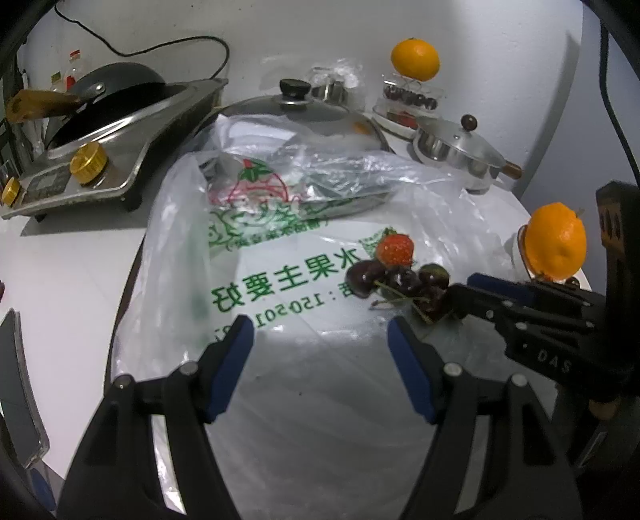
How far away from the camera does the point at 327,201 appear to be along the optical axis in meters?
0.212

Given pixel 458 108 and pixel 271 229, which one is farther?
pixel 458 108

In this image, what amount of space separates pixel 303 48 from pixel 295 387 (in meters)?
0.601

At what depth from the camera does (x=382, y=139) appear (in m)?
0.314

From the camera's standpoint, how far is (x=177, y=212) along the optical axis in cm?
10.4

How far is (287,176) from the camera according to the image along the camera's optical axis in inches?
7.68

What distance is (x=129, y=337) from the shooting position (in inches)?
5.07

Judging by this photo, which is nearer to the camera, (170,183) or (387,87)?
(170,183)

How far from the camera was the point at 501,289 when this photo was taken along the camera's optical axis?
151 mm

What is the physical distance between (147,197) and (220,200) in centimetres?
12.7

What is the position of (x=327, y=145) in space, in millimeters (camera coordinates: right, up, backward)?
(8, 99, -198)

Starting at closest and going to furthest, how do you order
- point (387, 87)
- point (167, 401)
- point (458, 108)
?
point (167, 401)
point (387, 87)
point (458, 108)

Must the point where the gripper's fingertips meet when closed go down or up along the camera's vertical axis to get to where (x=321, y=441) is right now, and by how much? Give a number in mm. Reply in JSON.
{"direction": "down", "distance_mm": 71}

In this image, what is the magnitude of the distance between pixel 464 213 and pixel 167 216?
0.725ft

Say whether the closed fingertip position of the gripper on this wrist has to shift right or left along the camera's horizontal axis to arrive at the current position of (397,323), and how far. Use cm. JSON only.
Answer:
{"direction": "right", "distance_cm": 3.7}

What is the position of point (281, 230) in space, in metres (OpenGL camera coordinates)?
(-0.033, 0.025, -0.216)

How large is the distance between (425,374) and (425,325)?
4.14 inches

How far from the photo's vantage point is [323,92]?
1.275 ft

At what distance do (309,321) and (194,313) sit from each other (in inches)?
3.18

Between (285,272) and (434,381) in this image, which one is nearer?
(434,381)

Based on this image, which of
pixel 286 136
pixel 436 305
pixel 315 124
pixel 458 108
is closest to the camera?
pixel 436 305

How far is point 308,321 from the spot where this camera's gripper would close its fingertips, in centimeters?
3.6

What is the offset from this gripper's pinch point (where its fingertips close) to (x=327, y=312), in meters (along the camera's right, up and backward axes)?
(0.006, -0.003, -0.041)

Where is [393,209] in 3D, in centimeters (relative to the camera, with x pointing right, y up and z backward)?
(7.8, 5.1, -24.4)

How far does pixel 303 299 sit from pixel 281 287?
19 mm

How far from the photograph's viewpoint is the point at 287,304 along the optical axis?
17.2 cm

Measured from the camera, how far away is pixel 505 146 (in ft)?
1.836
